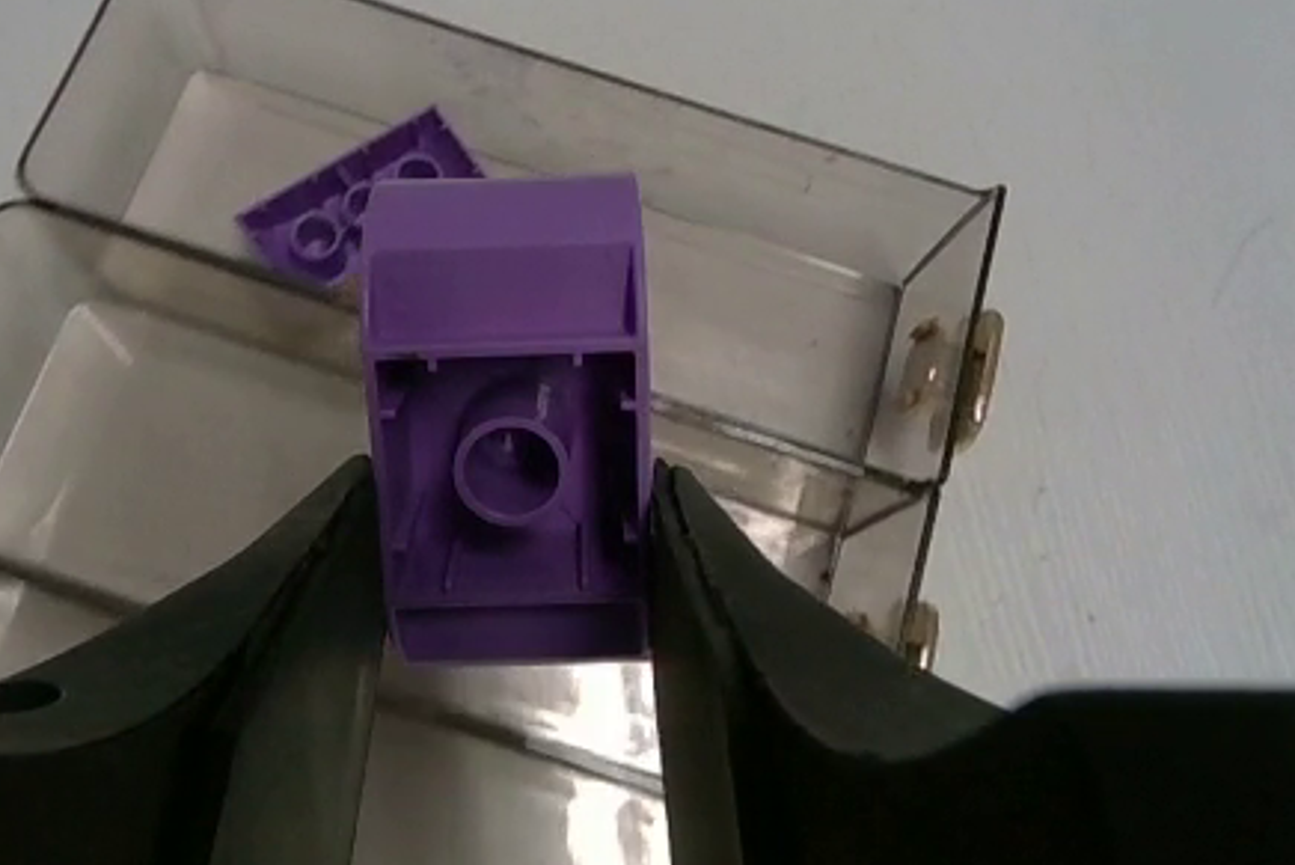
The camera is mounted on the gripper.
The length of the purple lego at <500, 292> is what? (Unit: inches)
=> About 2.2 in, I think.
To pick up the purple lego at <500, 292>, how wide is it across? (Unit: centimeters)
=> Best guess: 3.1 cm.
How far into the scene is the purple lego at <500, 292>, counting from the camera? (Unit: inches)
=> 5.1 in or so.
